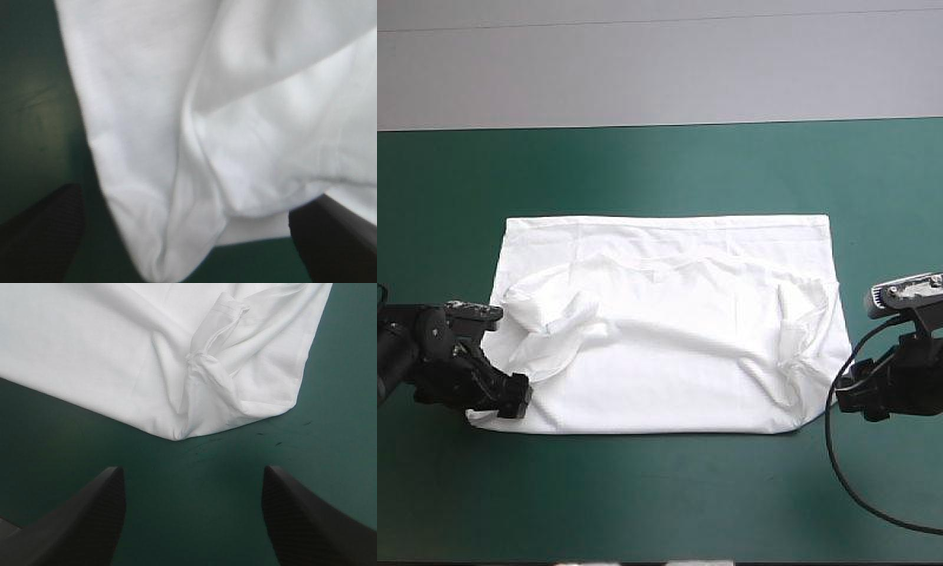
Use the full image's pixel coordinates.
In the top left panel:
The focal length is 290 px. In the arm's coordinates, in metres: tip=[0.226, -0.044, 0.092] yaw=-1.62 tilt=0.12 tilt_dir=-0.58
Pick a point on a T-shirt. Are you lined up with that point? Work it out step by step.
T-shirt: at (235, 117)
Going straight down, the gripper lands at: (189, 202)
Offset right in the image ≈ 0.019 m
Offset up in the image ≈ 0.035 m
Image right, in the arm's axes = (cos(yaw), sin(yaw)) = (cos(-1.62), sin(-1.62)) = (-0.049, -0.999)
Image up, in the arm's axes = (-sin(yaw), cos(yaw)) = (0.999, -0.049)
Move = offset right · image right + offset up · image up = 0.019 · (-0.049, -0.999) + 0.035 · (0.999, -0.049) = (0.034, -0.021) m
New position = tip + move = (0.226, -0.044) + (0.034, -0.021) = (0.260, -0.065) m
Length of the move = √(0.034² + (-0.021)²) = 0.040 m
Lined up (within 0.02 m)? 0.040 ≥ 0.02, so no
